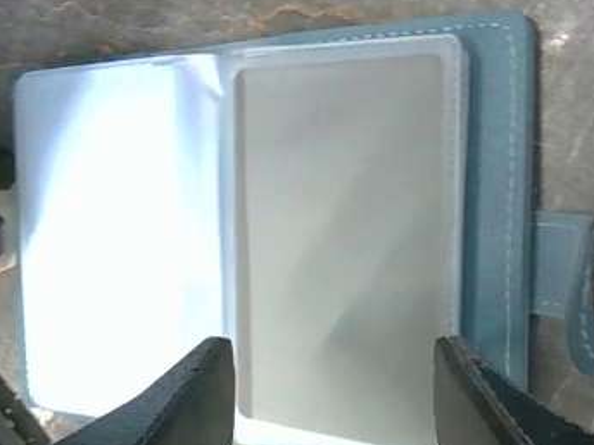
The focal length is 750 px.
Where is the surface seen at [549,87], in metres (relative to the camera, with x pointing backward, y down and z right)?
(-0.151, -0.027, 0.052)

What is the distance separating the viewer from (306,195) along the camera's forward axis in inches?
6.85

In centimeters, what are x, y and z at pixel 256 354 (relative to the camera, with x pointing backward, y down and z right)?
(-18.2, 3.3, -1.0)

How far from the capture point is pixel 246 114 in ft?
0.597

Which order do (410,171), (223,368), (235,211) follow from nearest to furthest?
(223,368) → (410,171) → (235,211)

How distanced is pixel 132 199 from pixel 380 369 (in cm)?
8.1

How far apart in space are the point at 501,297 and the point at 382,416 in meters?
0.039

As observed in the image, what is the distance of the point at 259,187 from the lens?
18.0 cm

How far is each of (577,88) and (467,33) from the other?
0.026 meters

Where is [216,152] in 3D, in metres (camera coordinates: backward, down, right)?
(-0.187, -0.017, -0.019)

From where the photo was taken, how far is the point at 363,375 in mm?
169

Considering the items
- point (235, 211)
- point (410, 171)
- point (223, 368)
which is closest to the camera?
point (223, 368)

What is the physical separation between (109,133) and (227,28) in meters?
0.043

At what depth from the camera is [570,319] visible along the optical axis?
0.150m

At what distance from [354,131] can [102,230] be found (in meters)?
0.080

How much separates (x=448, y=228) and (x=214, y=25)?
0.082 m

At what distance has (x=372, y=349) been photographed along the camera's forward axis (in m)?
0.168

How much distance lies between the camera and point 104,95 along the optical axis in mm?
203

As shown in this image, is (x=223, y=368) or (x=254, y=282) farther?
(x=254, y=282)

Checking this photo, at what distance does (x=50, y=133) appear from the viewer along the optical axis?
0.215m

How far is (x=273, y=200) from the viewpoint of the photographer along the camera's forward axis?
0.586 ft

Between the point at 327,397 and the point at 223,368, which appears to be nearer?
the point at 223,368

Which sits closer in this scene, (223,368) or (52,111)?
(223,368)
